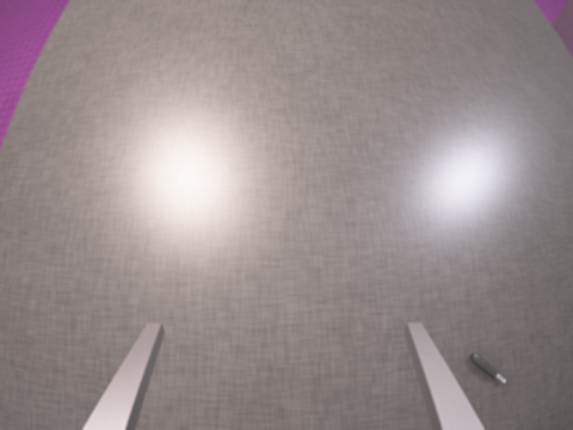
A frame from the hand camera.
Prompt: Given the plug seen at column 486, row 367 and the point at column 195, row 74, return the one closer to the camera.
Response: plug seen at column 486, row 367

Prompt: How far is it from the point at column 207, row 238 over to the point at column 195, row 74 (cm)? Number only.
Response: 17.6

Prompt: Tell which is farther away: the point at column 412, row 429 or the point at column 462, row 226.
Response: point at column 462, row 226

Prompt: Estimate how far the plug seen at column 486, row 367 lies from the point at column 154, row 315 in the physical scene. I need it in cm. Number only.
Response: 27.1

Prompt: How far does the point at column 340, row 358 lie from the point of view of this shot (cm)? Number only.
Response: 25.0

